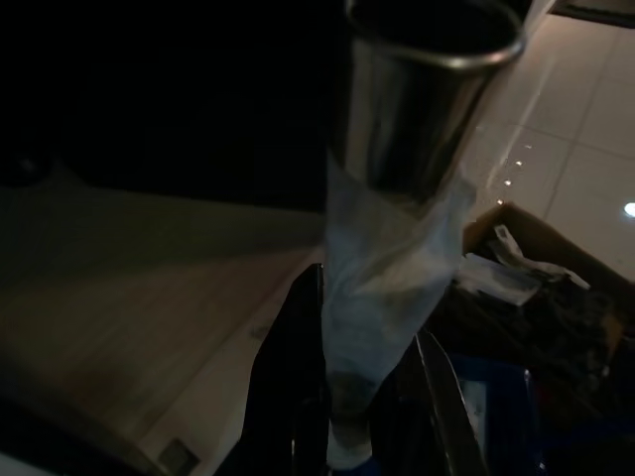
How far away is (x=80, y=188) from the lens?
93.7 cm

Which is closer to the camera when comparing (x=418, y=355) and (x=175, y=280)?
(x=418, y=355)

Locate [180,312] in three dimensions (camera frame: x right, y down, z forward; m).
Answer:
(-0.286, 0.154, 0.820)

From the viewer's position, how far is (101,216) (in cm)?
90.0

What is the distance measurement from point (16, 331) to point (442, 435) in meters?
0.989

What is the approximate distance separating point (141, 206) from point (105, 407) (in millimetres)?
420

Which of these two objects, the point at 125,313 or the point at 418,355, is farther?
the point at 125,313

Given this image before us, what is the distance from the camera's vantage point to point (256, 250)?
0.872 m

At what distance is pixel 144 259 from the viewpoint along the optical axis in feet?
2.821

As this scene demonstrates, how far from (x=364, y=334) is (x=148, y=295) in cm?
86.1

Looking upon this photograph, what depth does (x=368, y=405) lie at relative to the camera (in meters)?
0.070

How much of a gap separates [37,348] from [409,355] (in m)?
0.952

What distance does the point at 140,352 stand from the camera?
80.2 centimetres

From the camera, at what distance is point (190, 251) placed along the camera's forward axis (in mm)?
870

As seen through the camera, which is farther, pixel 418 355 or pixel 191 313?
pixel 191 313

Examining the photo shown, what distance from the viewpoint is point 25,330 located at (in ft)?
2.651

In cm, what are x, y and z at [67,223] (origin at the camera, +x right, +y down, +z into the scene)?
(-56.1, -3.0, 89.1)

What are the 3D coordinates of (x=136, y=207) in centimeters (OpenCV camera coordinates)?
(-41.7, -6.6, 91.2)

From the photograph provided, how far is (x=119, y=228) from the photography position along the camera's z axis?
887 mm

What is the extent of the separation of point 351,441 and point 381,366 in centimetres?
2.8
